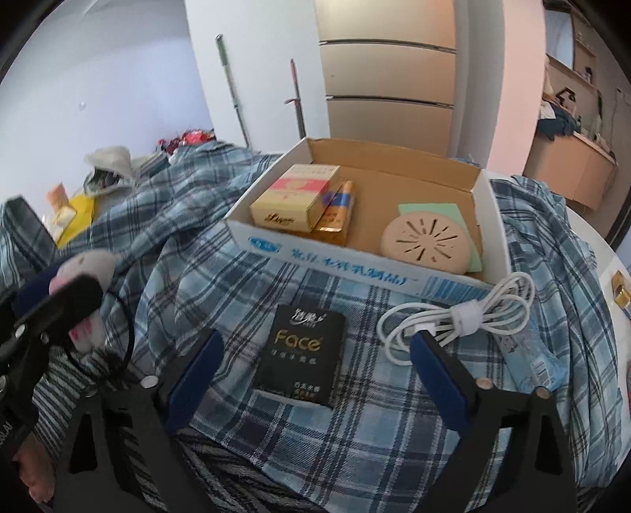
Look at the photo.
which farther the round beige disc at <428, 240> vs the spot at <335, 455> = the round beige disc at <428, 240>
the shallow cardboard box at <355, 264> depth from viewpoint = 178 millimeters
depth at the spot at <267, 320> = 178 millimeters
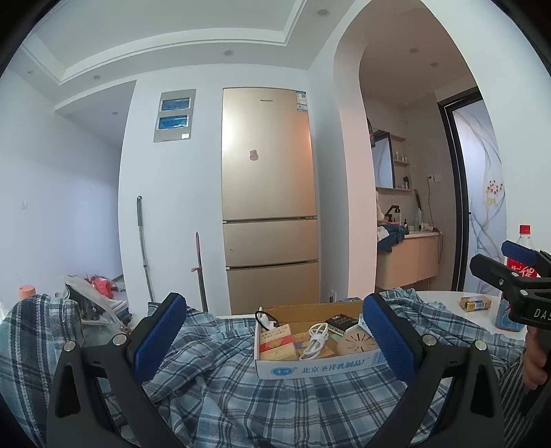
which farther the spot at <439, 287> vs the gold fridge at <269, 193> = the spot at <439, 287>
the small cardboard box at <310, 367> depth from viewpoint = 250 millimeters
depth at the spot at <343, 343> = 308 millimeters
